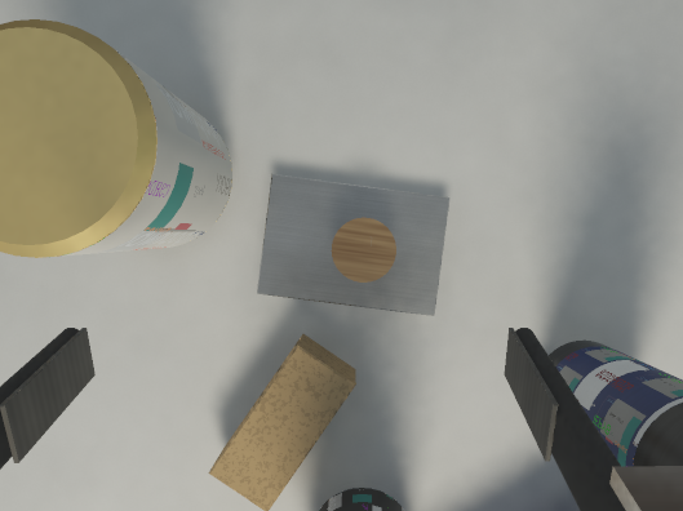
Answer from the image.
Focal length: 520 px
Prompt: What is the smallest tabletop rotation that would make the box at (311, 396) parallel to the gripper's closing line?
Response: 55°

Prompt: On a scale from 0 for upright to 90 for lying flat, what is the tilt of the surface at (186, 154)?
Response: 0°

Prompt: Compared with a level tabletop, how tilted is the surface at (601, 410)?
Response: 90°

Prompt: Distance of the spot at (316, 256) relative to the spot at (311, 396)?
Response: 7 centimeters

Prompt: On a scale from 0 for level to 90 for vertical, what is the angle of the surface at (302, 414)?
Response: 0°

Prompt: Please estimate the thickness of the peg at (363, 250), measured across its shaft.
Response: 3 centimeters

